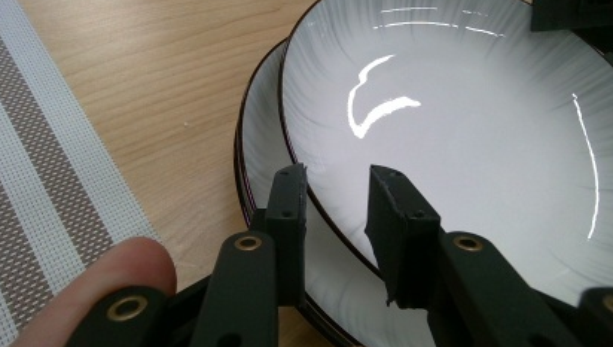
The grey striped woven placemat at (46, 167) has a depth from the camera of 13.2 cm.
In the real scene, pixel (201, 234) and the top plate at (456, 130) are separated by 14.6 cm, point to point.
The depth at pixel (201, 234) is 13.6 cm.
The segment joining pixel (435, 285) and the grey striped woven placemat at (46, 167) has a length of 15.1 cm.
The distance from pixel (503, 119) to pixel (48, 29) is 25.5 cm.
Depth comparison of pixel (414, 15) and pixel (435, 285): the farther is pixel (414, 15).
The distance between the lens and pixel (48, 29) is 16.8 cm.
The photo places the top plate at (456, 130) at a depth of 18.2 cm.
